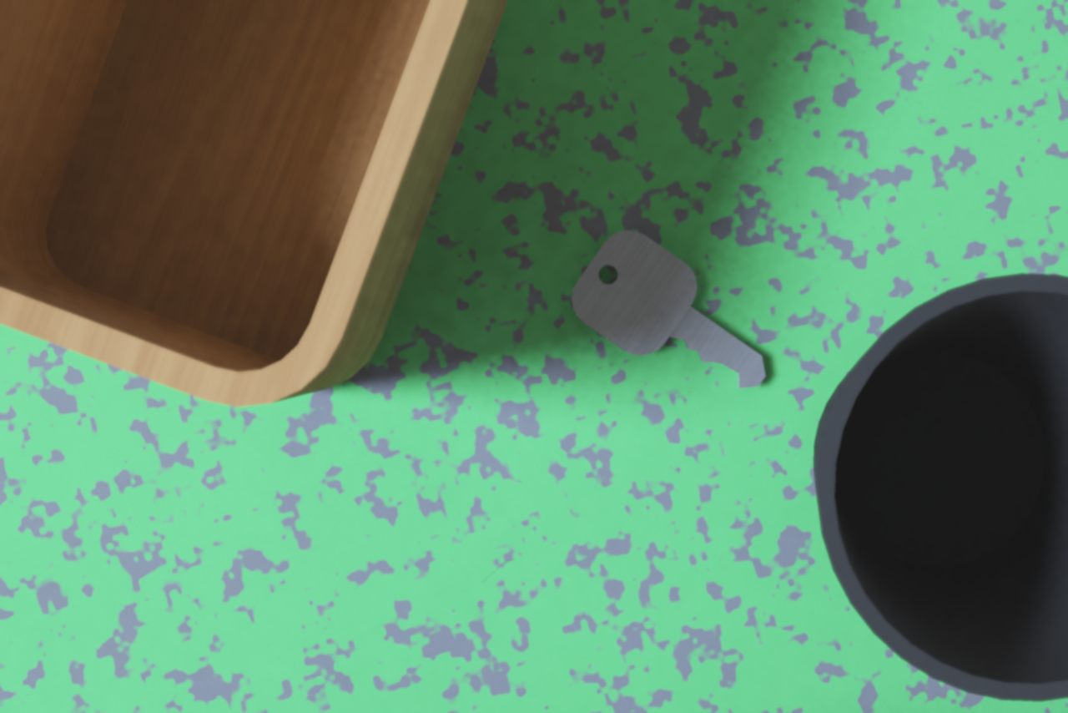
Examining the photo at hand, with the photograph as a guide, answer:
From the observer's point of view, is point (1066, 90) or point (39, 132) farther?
point (1066, 90)

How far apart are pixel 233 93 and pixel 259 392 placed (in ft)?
0.337

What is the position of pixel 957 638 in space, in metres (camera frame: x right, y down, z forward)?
(0.076, 0.050, 0.346)

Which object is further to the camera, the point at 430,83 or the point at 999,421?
the point at 999,421

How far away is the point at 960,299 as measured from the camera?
12.72 inches

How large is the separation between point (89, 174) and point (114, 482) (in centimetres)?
6.4

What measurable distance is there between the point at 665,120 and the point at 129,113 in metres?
0.110

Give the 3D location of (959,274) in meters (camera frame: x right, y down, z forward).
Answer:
(0.088, -0.017, 0.401)

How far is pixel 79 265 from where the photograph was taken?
1.307 ft

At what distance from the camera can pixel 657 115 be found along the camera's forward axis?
1.316 ft

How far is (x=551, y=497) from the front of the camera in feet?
1.319

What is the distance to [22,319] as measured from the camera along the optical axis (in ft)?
1.038

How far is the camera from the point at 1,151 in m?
0.351

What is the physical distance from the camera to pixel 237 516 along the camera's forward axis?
402 millimetres

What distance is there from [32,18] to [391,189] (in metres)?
0.077

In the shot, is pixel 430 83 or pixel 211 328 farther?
pixel 211 328

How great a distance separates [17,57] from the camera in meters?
0.341

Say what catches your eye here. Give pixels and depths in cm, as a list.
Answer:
- key [655,306]: 39.8 cm
